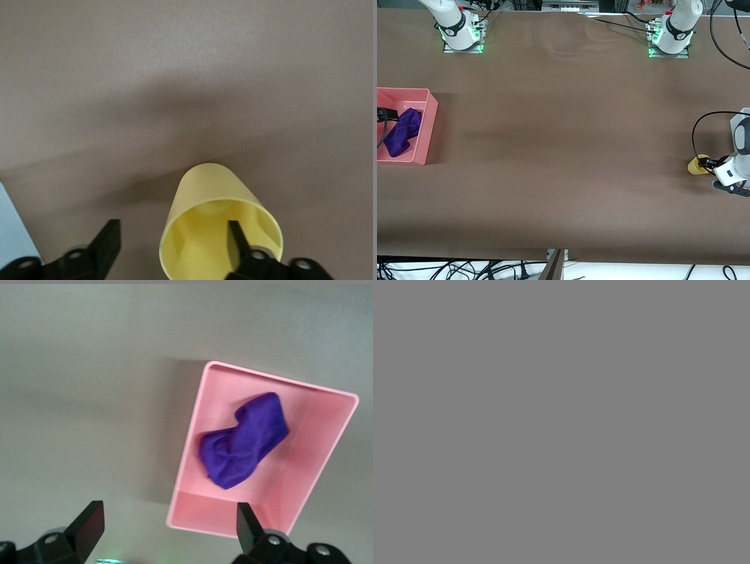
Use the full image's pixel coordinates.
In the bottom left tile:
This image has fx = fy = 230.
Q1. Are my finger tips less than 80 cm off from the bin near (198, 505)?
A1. yep

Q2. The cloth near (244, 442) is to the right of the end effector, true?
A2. yep

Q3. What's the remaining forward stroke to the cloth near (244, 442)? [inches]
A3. 10.4

